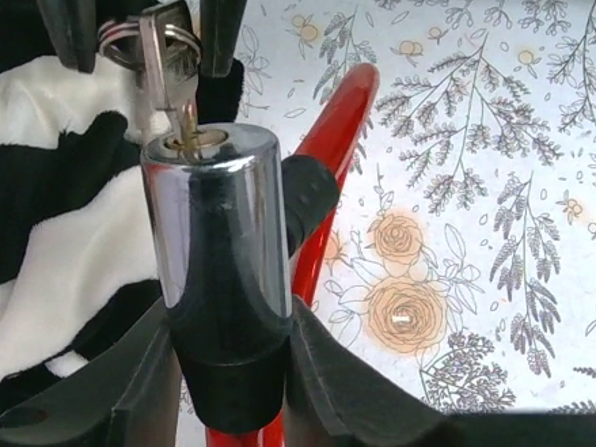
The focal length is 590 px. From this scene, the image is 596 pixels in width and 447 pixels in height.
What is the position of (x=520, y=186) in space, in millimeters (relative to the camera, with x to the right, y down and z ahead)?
(122, -20, 336)

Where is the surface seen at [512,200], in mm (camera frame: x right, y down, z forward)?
(117, -13, 334)

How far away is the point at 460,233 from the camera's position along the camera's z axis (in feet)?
1.074

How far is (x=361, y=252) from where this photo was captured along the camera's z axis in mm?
323

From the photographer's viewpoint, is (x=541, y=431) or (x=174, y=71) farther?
(x=174, y=71)

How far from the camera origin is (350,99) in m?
0.179

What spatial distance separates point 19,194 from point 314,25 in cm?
21.0

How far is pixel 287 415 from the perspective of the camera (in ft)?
0.369

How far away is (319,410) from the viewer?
0.253 ft

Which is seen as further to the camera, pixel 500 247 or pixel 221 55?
pixel 500 247

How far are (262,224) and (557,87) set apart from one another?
0.309 metres

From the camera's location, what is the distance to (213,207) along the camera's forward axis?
3.75 inches

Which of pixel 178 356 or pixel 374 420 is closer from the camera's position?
pixel 374 420

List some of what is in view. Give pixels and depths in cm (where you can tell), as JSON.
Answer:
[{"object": "small silvery key", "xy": [169, 68], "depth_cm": 9.6}, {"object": "lock cylinder", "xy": [213, 211], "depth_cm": 9.5}, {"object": "red cable", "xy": [342, 116]}]

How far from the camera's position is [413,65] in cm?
35.9

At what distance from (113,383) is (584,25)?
14.77 inches

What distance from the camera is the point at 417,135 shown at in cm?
34.5

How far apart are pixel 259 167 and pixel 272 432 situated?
2.59 inches
